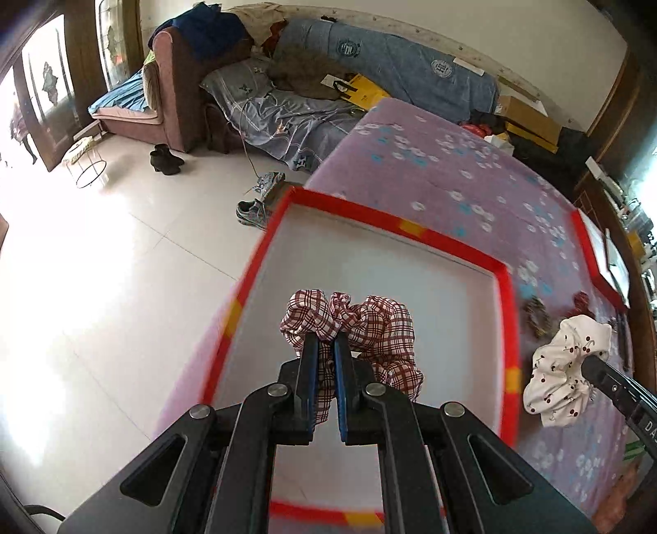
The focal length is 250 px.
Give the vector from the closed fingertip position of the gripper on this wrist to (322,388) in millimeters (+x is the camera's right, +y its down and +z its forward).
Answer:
(-2, 20, -18)

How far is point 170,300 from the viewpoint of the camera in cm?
95.7

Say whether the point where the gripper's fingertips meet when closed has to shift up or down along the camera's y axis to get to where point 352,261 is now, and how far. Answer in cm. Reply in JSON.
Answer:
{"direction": "up", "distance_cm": 4.6}

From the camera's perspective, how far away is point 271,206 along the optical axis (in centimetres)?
125.5

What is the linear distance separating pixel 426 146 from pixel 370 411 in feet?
1.506

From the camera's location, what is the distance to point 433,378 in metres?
0.194

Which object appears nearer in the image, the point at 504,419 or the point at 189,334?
the point at 504,419

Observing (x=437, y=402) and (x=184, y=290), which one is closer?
(x=437, y=402)

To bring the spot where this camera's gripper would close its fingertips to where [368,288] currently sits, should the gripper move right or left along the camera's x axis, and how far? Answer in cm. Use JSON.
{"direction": "right", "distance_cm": 3.7}

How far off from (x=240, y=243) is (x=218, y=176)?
21.63 inches

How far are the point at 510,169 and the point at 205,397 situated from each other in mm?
692

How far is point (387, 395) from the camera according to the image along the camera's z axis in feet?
0.240

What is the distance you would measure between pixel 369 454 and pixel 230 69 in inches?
68.96

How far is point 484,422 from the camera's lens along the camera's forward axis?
17.7 centimetres

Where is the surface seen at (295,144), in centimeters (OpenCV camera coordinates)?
(-15.5, -64.1, 112.9)

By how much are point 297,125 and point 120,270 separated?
3.793ft

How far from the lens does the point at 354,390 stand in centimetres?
7.9

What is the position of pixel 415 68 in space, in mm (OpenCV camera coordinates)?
(511, -1187, 1031)

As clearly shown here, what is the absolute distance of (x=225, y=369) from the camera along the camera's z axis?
0.167 m

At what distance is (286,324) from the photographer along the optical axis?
4.87 inches

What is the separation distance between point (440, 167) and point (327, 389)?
1.302 ft

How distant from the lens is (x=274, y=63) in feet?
3.872

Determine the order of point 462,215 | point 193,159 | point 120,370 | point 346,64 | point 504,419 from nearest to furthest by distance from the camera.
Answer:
point 504,419, point 462,215, point 120,370, point 346,64, point 193,159

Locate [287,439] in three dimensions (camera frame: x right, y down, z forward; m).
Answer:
(-0.012, 0.051, 0.065)

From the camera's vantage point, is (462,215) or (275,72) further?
(275,72)

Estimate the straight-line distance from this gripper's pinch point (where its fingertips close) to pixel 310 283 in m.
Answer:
0.089

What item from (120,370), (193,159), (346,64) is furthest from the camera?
(193,159)
